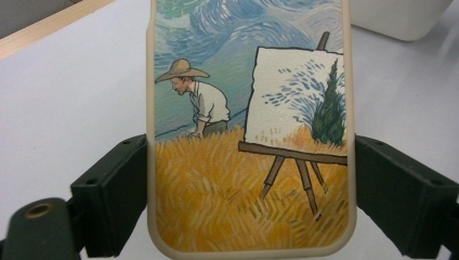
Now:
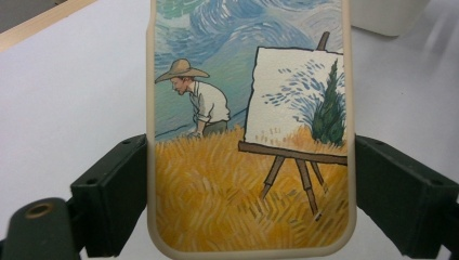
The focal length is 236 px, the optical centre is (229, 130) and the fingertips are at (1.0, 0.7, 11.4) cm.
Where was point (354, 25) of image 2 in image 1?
[370, 29]
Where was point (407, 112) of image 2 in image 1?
[421, 114]
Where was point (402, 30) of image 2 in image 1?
[417, 36]
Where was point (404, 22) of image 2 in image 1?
[419, 28]
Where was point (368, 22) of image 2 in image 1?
[384, 26]
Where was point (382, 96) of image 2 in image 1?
[396, 99]
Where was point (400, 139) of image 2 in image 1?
[411, 141]
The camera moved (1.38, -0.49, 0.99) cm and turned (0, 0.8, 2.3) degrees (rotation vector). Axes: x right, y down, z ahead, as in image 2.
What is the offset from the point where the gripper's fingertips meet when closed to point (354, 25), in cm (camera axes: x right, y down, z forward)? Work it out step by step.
In image 1: (370, 29)
Lens distortion: small
Without the rotation = (370, 29) rotated by (0, -0.8, -2.3) degrees = (361, 24)
Parallax in x = 361 - 354 = 7 px, too small to triangulate
Depth ~ 25.7 cm
Right of the camera ~ 13.8 cm
Down from the camera ~ -11.5 cm
From the fingertips = (right, down, depth) - fingertips = (13.8, -11.5, 25.7) - (1.0, 0.7, 11.4) = (12.8, -12.2, 14.3) cm
Between the fingers? no
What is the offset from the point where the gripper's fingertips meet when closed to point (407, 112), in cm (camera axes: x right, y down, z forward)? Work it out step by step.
In image 1: (421, 114)
Lens distortion: small
Without the rotation = (421, 114) rotated by (0, -0.8, -2.3) degrees = (415, 107)
Parallax in x = 415 - 407 = 8 px, too small to triangulate
Depth ~ 19.9 cm
Right of the camera ~ 15.2 cm
Down from the camera ~ -1.5 cm
From the fingertips = (right, down, depth) - fingertips = (15.2, -1.5, 19.9) - (1.0, 0.7, 11.4) = (14.2, -2.2, 8.5) cm
Between the fingers? no
